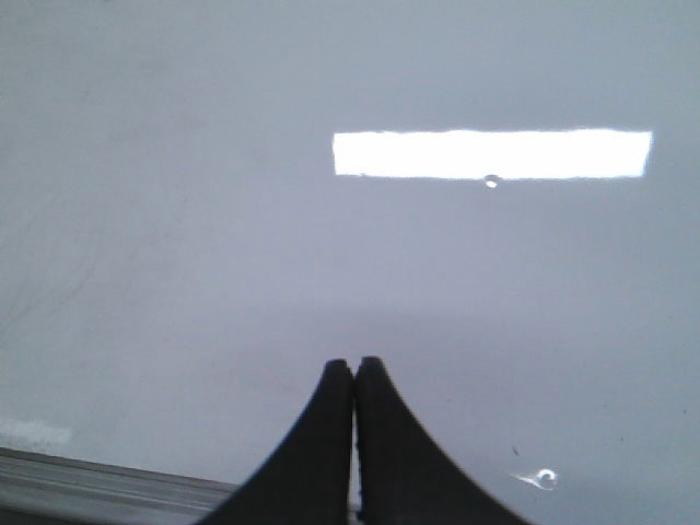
[INFO] up/down move to align with the rail @ (89, 481) (tool frame): Down by 3.0 in.
[INFO] required lateral move for the rail @ (89, 481): Left.
